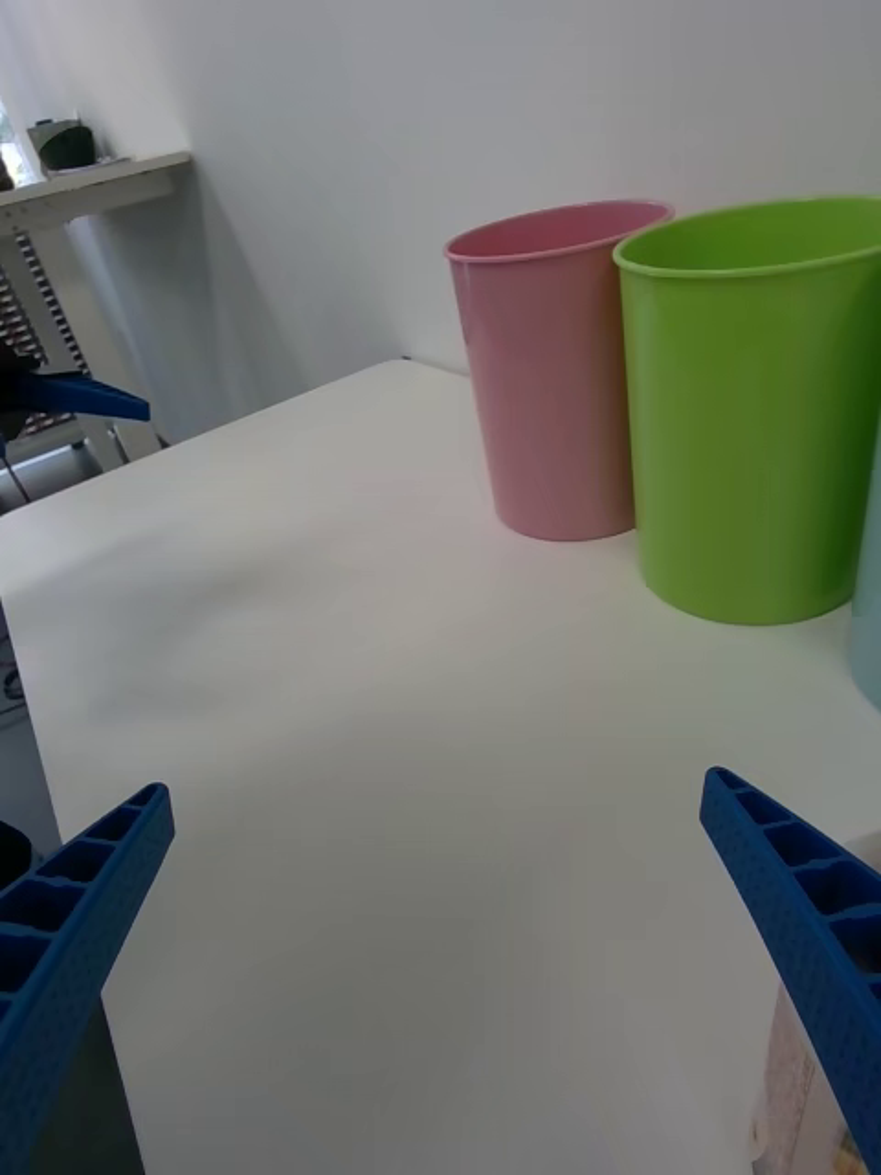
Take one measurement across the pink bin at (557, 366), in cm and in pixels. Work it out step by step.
Real size ≈ 26.4 cm
Edges: (553, 210), (617, 532)
Size in pixels = sqrt((617 - 553)^2 + (532 - 210)^2) = 328 px
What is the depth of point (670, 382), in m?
0.40
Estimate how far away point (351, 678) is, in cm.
49.7
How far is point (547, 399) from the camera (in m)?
0.52
